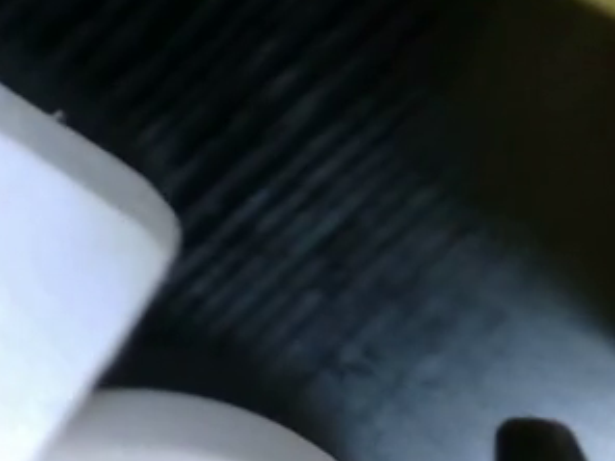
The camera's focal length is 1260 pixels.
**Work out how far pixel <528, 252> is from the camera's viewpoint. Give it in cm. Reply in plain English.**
Pixel <528, 252> lies at roughly 19.2 centimeters from the camera.

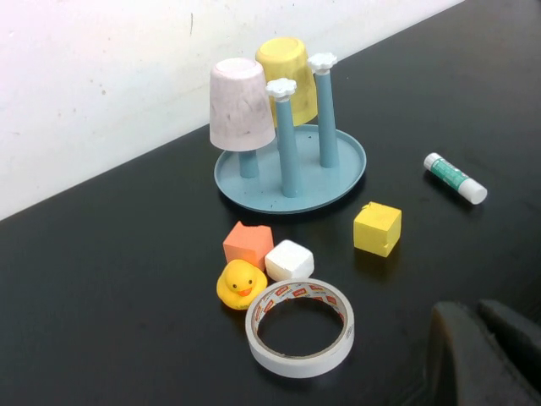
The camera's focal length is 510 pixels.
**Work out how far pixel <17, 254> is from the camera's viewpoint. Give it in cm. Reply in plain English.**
Pixel <17, 254> lies at roughly 58.1 centimeters from the camera.

